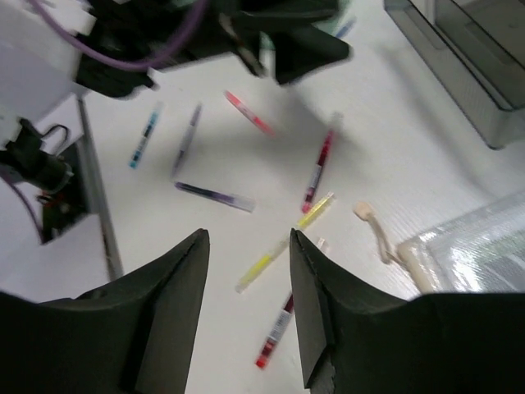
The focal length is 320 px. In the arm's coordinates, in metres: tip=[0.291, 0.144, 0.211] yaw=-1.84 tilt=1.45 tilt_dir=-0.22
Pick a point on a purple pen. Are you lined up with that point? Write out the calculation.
Purple pen: at (238, 201)
Going straight down, the gripper lands at: (337, 319)
Error right in the image ≈ -0.110 m
Error up in the image ≈ 0.155 m
Image right, in the arm's axes = (cos(yaw), sin(yaw)) = (cos(-1.84), sin(-1.84)) = (-0.266, -0.964)
Image up, in the arm's axes = (-sin(yaw), cos(yaw)) = (0.964, -0.266)
Move = error right * image right + error up * image up = -0.110 * (-0.266, -0.964) + 0.155 * (0.964, -0.266) = (0.179, 0.065) m
Target = tip + move = (0.291, 0.144) + (0.179, 0.065) = (0.470, 0.209) m
Distance to move = sqrt(0.179^2 + 0.065^2) = 0.190 m
Lined up (within 0.02 m)? 0.190 >= 0.02, so no
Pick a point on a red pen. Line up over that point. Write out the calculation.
Red pen: at (336, 119)
Going straight down, the gripper lands at: (337, 319)
Error right in the image ≈ 0.029 m
Error up in the image ≈ 0.244 m
Image right, in the arm's axes = (cos(yaw), sin(yaw)) = (cos(-1.84), sin(-1.84)) = (-0.266, -0.964)
Image up, in the arm's axes = (-sin(yaw), cos(yaw)) = (0.964, -0.266)
Move = error right * image right + error up * image up = 0.029 * (-0.266, -0.964) + 0.244 * (0.964, -0.266) = (0.228, -0.093) m
Target = tip + move = (0.291, 0.144) + (0.228, -0.093) = (0.519, 0.051) m
Distance to move = sqrt(0.228^2 + (-0.093)^2) = 0.246 m
Lined up to begin with (within 0.02 m)? 0.246 >= 0.02, so no
